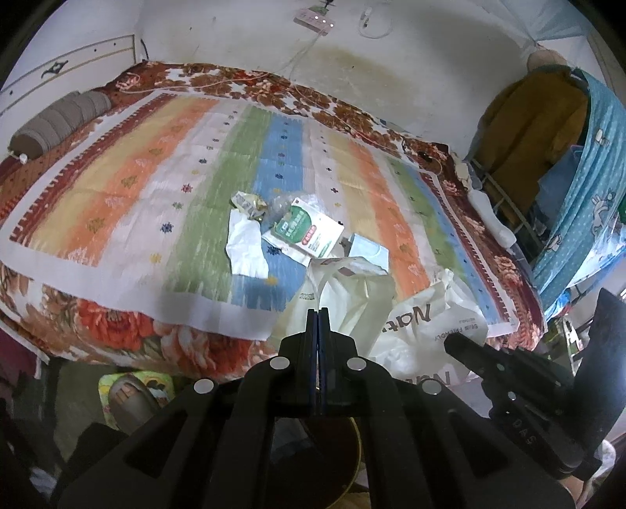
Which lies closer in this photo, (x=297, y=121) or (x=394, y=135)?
(x=297, y=121)

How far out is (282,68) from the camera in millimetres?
925

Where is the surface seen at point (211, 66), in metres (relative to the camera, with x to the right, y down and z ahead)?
(-0.531, -0.963, 0.831)

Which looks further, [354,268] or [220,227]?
[220,227]

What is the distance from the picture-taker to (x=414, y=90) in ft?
3.28

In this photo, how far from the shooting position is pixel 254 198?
1.337ft

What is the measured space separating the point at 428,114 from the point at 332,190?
1.03 m

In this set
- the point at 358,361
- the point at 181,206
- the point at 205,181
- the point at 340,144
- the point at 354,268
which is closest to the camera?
the point at 358,361

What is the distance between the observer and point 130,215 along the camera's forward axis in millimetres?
318

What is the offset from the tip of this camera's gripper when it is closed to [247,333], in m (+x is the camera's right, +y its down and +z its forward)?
(-0.092, 0.064, 0.167)

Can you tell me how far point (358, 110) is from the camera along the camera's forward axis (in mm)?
1091

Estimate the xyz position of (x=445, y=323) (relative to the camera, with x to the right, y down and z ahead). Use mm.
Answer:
(95, 48, 154)

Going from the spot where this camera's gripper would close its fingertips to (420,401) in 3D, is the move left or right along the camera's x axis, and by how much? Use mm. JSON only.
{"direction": "right", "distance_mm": 33}

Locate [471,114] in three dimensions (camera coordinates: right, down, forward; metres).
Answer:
(0.957, -0.888, 1.057)

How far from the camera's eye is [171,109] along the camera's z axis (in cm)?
58.9

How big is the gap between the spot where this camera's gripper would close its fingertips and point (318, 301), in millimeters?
26

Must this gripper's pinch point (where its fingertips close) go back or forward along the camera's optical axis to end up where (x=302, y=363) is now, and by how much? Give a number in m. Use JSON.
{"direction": "back", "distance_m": 0.049}

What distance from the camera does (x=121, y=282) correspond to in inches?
9.95

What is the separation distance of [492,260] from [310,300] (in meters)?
0.95

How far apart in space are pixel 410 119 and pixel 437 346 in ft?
4.53

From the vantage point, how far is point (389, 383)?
67 millimetres

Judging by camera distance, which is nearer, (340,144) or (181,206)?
(181,206)

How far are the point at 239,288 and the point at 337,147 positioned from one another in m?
0.67

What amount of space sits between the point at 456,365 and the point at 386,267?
326 millimetres

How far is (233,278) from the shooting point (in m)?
0.34

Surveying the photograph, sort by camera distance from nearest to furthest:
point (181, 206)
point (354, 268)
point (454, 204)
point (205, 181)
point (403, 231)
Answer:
point (354, 268) < point (181, 206) < point (205, 181) < point (403, 231) < point (454, 204)

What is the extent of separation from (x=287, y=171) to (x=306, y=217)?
0.786 ft
